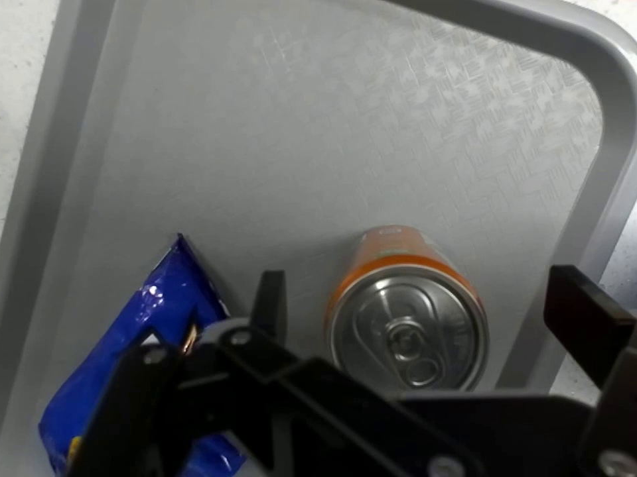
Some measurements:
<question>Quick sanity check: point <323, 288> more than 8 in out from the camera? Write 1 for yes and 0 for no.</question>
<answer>1</answer>
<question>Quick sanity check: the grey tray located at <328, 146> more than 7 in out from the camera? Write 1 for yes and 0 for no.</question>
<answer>1</answer>
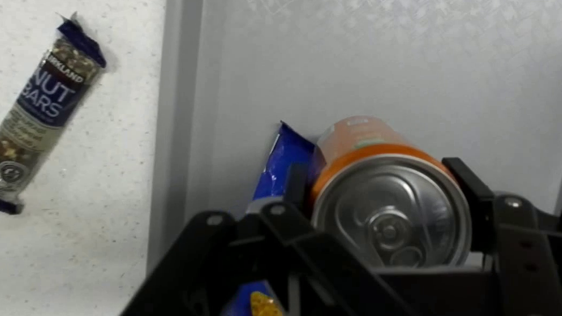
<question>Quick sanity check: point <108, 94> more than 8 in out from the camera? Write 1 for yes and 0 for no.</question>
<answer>1</answer>
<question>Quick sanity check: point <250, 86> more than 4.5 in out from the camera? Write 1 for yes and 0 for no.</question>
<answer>1</answer>
